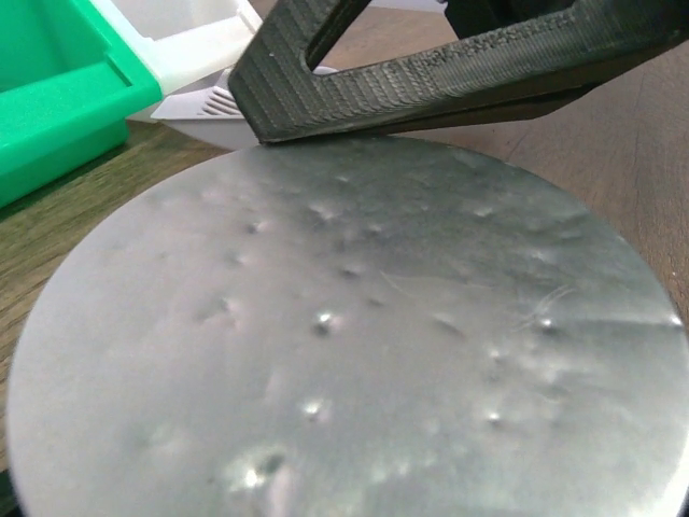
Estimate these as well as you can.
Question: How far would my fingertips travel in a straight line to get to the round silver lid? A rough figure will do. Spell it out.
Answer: Forty-seven millimetres.

